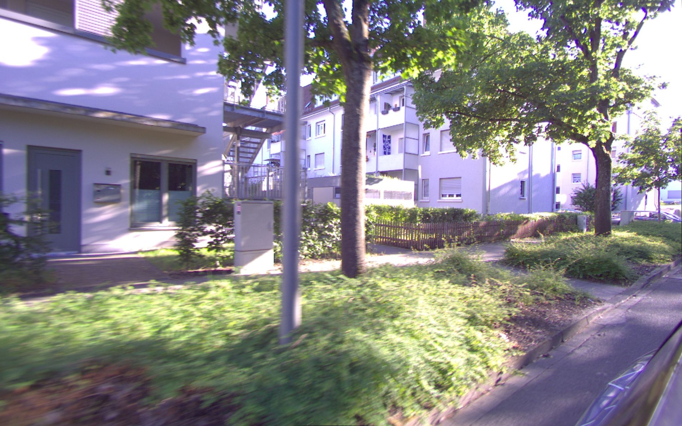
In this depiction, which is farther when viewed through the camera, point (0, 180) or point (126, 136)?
point (126, 136)

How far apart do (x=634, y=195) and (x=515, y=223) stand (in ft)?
112

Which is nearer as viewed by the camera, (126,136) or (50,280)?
(50,280)

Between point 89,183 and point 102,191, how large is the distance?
0.37 m

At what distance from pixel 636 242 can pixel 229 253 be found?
11781mm

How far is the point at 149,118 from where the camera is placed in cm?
898

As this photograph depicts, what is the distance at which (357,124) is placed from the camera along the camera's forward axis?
438cm

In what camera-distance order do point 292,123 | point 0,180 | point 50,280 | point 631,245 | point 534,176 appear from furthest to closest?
1. point 534,176
2. point 631,245
3. point 0,180
4. point 50,280
5. point 292,123

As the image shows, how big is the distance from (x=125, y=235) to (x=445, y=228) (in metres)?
9.80

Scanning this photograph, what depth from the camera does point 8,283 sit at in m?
5.64

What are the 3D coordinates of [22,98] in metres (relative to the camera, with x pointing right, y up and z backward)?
(-7.09, 2.40, -7.96)

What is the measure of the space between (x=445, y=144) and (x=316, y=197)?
38.3 feet

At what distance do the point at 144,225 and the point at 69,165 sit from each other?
87.0 inches

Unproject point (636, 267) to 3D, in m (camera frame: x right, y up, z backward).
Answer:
(7.58, -1.42, -8.90)

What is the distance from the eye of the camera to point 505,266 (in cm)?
853

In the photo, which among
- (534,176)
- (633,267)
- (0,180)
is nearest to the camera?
(0,180)

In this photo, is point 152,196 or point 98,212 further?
point 152,196

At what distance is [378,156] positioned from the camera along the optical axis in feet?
85.2

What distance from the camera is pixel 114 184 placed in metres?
9.06

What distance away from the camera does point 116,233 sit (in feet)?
30.1

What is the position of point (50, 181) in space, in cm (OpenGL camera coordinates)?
(-682, 63, -843)

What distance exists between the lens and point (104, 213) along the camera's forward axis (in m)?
9.01

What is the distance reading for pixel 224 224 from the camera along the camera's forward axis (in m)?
7.42
